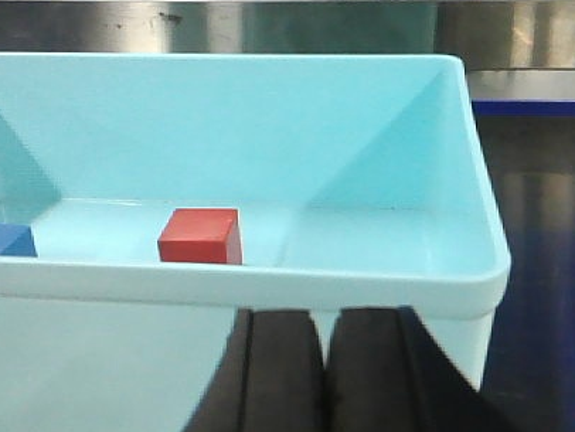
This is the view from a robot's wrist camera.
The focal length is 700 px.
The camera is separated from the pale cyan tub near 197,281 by 22.5 centimetres.
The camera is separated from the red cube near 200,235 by 34.0 centimetres.
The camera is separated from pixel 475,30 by 54.5 centimetres.
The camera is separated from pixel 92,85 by 44.3 centimetres.
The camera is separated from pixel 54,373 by 25.6 centimetres.
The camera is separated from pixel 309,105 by 42.6 centimetres.
